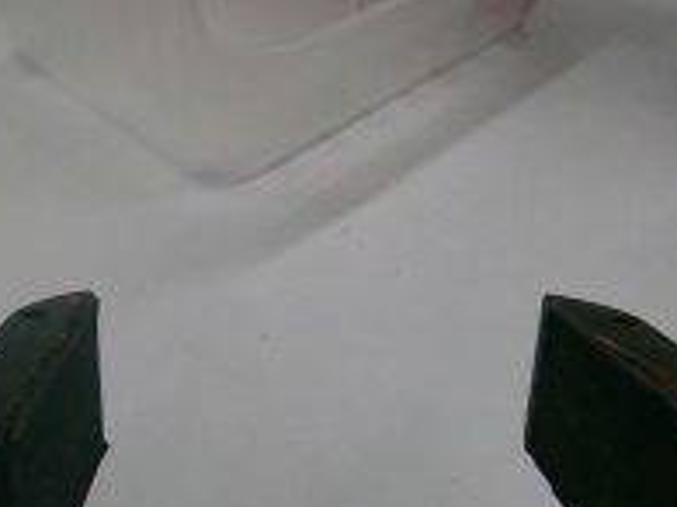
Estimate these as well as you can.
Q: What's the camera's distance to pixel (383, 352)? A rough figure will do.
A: 0.21 meters
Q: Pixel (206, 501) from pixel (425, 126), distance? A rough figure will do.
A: 0.18 meters
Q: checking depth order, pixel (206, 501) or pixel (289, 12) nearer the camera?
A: Pixel (206, 501)
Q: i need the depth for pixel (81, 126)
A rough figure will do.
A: 0.26 meters
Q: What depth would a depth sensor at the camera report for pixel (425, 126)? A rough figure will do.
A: 0.30 meters
